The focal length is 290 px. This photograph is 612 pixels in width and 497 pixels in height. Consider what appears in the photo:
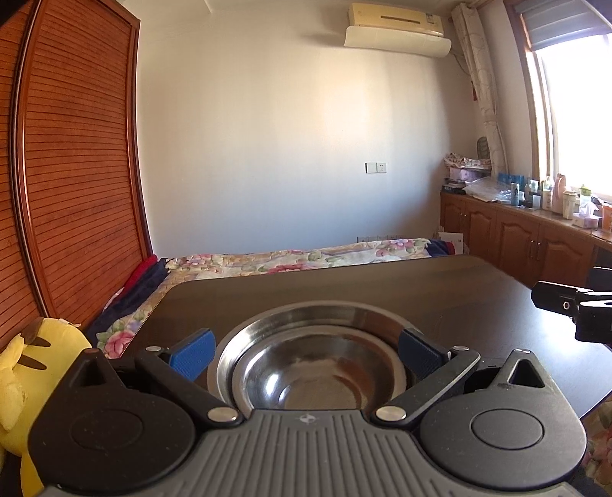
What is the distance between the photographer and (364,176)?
214.2cm

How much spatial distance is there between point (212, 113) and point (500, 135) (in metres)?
2.241

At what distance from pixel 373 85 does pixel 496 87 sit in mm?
1031

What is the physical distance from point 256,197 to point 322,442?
2.198m

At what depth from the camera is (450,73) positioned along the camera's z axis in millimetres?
1854

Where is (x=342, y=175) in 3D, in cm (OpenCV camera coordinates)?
(26.3, -69.8, 213.0)

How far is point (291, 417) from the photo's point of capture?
0.199 ft

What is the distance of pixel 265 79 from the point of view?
1.837 metres

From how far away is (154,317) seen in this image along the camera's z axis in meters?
0.428

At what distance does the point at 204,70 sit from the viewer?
1.760 m

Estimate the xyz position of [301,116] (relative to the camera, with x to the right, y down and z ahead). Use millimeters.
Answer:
(-54, -1135, 1959)

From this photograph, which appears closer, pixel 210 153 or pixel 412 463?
pixel 412 463

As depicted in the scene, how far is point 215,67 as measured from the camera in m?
1.762

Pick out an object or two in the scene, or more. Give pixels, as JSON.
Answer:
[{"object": "upright steel bowl", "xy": [310, 378]}]

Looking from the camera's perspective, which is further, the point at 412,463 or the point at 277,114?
the point at 277,114

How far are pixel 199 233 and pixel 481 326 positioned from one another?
219.6cm

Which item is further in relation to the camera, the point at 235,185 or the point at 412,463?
the point at 235,185

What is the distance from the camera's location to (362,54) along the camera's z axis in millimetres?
1804
